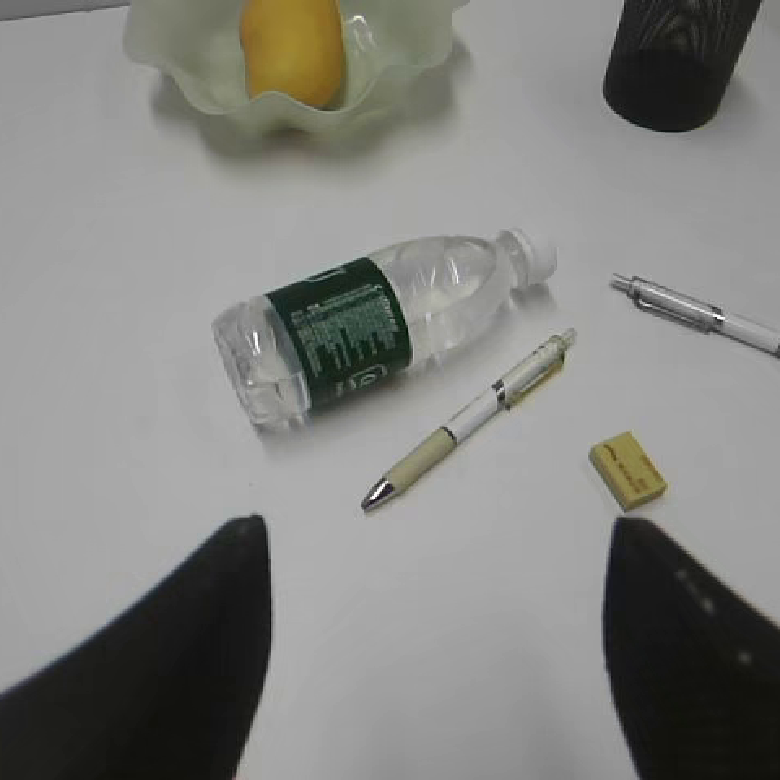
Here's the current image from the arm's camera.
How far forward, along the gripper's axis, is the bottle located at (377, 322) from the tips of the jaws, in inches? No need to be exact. 10 in
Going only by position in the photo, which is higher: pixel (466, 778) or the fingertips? the fingertips
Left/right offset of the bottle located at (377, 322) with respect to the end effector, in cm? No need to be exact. 2 cm to the left
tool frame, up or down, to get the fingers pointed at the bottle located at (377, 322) down
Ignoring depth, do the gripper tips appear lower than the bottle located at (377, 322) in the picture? yes
